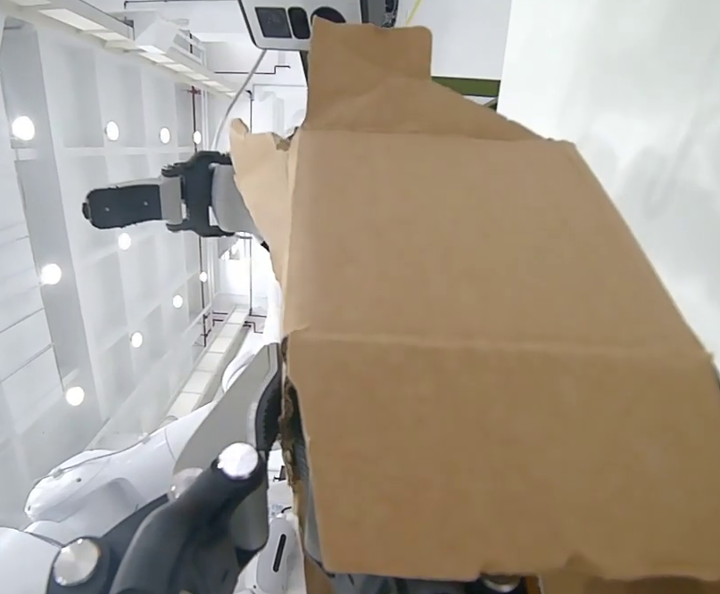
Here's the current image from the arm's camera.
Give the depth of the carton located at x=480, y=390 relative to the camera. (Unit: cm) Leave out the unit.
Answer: 6.9
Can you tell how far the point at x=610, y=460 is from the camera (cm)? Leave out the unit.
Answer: 6.6
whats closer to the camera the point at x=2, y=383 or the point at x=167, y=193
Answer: point at x=167, y=193
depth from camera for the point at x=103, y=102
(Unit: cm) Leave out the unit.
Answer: 489.1
